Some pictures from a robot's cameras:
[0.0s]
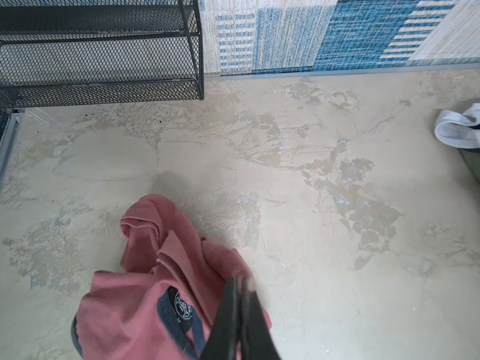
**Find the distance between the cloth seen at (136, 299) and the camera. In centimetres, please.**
20.1 centimeters.

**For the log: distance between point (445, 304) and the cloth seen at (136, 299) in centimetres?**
41.0 centimeters.

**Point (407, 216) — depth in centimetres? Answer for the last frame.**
32.8 centimeters.

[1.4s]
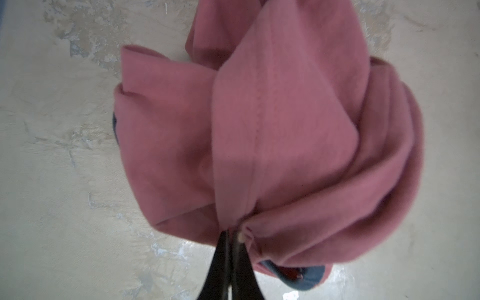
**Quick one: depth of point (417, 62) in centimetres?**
17.6 centimeters.

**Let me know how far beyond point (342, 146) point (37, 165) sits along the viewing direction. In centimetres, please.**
11.7 centimeters.

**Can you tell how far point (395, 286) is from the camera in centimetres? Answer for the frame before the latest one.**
30.0 centimeters.

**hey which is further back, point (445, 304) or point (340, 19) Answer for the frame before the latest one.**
Point (340, 19).

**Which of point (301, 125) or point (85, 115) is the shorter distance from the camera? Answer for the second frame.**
Point (301, 125).

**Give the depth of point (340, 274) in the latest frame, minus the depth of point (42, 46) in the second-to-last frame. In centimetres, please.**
-14.4 centimeters.

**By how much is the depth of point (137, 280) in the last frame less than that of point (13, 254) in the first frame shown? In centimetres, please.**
12.6 centimeters.

